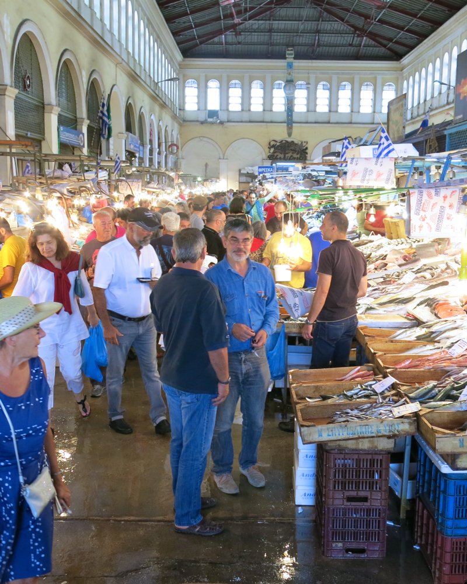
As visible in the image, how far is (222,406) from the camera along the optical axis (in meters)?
3.84

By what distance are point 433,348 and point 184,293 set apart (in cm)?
246

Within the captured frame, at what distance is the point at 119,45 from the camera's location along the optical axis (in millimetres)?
21984

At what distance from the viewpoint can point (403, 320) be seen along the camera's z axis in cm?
576

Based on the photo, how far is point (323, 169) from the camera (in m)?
14.8

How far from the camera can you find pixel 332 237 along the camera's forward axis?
4.64 m

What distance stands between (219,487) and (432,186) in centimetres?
312

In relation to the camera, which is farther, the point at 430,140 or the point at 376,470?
the point at 430,140

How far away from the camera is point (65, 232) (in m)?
7.93

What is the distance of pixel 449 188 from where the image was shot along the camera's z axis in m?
5.11

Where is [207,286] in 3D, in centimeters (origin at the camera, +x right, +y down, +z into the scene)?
(-15, -3, 316)

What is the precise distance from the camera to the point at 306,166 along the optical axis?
1461 centimetres

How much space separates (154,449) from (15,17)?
11.0 metres

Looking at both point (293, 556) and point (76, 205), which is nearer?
point (293, 556)

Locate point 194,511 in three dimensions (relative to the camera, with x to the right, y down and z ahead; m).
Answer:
(-0.24, 1.35, 3.47)

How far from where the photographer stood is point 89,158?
1168 centimetres

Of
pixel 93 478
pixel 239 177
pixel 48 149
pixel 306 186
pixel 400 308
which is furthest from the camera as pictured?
pixel 239 177

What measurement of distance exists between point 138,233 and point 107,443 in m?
1.78

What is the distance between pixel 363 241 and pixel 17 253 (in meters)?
6.79

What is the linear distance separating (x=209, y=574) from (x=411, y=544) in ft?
4.13

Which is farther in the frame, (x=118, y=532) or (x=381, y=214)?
(x=381, y=214)

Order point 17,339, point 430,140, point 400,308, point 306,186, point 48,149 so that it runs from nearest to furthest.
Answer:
point 17,339, point 400,308, point 306,186, point 48,149, point 430,140

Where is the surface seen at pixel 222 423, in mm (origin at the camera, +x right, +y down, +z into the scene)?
(-74, 899, 3854)
